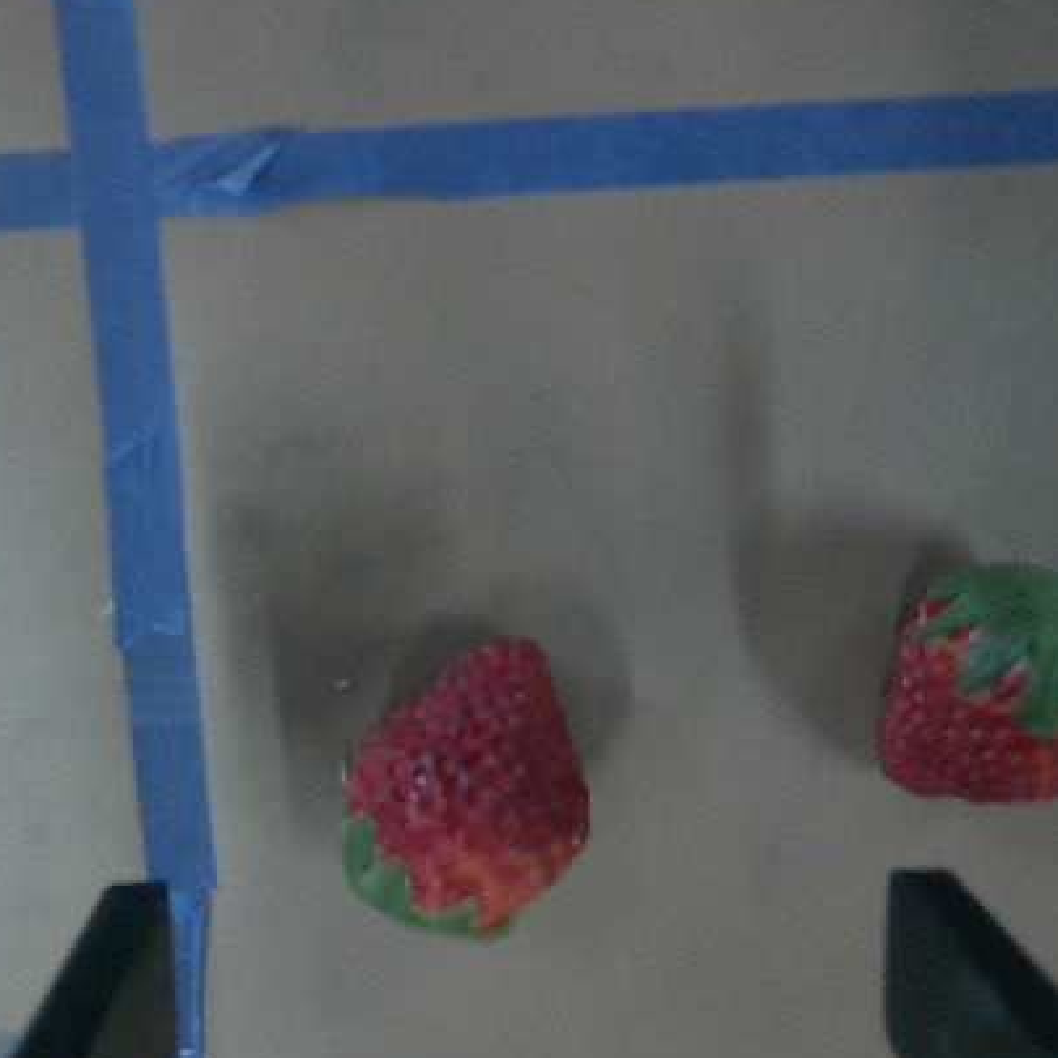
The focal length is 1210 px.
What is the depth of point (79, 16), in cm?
15.3
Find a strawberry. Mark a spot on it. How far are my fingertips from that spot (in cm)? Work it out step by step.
Where the fingertips would meet: at (521, 908), depth ~ 16.0 cm
Strawberry: at (463, 792), depth ~ 15.2 cm
Ahead = object depth - fingertip depth = 15.2 - 16.0 = -0.8 cm
Right of the fingertips ~ -0.8 cm
Down from the fingertips ~ -1.8 cm
Total distance = sqrt(ahead**2 + right**2 + down**2) = sqrt((-0.8)**2 + (-0.8)**2 + (-1.8)**2) = 2.1 cm
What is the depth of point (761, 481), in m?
0.176
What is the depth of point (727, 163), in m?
0.166
